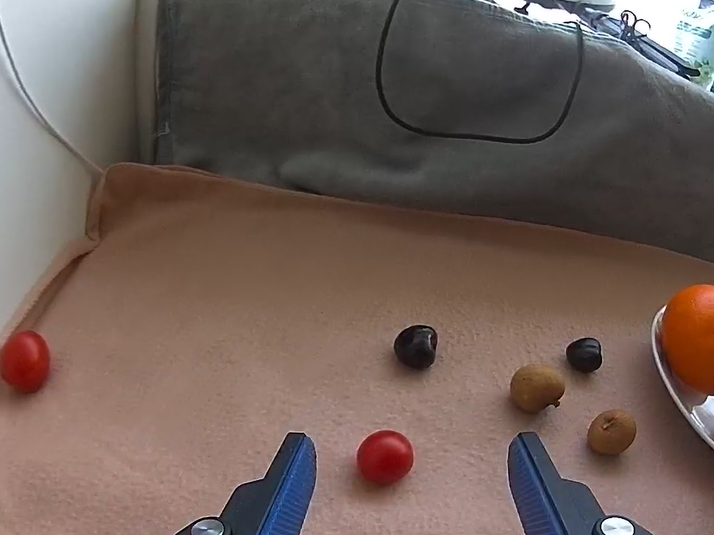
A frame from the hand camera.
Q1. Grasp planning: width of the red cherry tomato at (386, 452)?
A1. 2.5 cm.

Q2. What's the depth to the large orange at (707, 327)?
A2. 22.7 cm.

